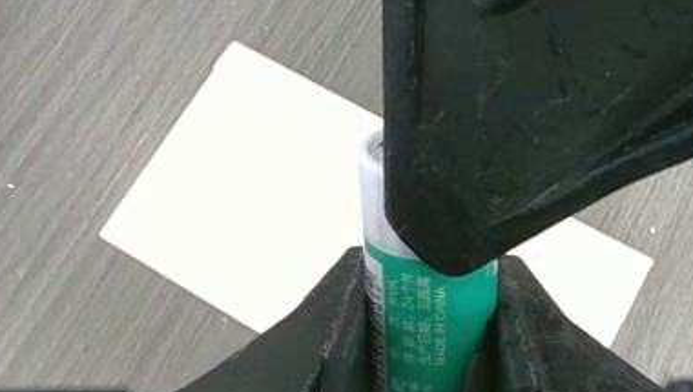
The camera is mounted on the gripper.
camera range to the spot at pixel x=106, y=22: 40.2 cm
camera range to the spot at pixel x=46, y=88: 39.6 cm
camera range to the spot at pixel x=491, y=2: 7.0 cm
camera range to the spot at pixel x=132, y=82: 39.0 cm
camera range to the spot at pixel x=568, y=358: 9.1 cm
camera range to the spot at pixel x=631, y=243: 33.3 cm
